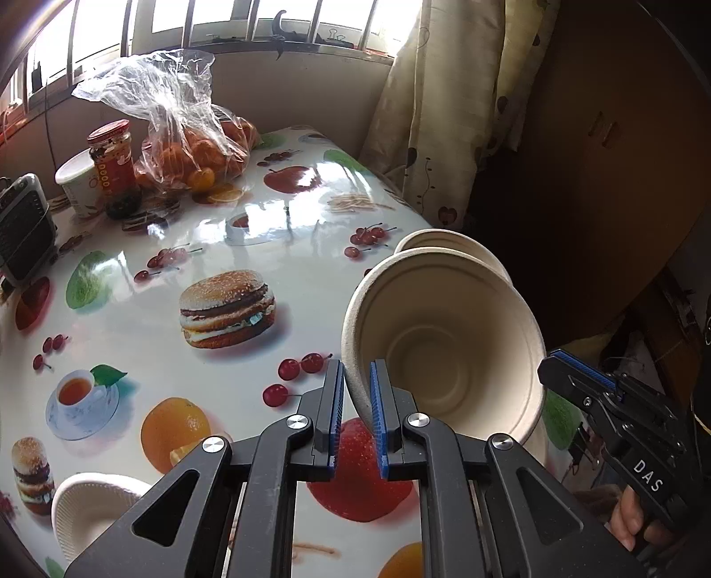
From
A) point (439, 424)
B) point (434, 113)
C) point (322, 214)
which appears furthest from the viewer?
point (434, 113)

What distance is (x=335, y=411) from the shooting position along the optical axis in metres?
0.09

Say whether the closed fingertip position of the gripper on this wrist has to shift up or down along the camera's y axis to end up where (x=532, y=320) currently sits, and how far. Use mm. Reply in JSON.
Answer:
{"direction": "up", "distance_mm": 21}

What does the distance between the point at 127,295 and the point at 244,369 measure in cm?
15.7

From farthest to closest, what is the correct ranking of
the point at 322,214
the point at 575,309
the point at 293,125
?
the point at 575,309
the point at 293,125
the point at 322,214

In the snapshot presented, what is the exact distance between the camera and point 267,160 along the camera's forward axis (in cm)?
42.0

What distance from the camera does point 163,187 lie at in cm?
29.6

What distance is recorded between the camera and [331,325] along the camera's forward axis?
0.819 feet

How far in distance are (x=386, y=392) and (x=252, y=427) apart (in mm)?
136

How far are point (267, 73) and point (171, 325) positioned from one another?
1.799ft

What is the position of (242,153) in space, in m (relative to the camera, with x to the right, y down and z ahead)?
(-0.173, -0.225, 0.357)

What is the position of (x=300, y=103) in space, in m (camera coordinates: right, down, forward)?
(-0.124, -0.457, 0.513)

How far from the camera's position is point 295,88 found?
0.48 meters

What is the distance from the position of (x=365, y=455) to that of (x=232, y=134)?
457 millimetres

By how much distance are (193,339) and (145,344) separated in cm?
5.0

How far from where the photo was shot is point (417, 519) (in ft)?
0.51

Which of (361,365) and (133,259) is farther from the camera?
(133,259)

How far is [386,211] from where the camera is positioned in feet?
1.22

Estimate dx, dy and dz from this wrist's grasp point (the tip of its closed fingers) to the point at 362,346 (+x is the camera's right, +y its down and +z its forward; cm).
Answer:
(0.5, -1.0, 0.9)

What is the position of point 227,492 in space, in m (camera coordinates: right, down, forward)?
(-0.036, 0.055, 0.057)

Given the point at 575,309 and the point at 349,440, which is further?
the point at 575,309

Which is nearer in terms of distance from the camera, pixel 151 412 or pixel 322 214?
pixel 151 412

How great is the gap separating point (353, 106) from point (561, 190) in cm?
67.3

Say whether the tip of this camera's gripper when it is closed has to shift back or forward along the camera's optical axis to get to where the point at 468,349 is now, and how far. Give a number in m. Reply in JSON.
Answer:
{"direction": "forward", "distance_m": 0.046}

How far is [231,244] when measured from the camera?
0.28 m

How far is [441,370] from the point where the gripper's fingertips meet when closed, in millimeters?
76

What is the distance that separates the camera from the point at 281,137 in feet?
1.56
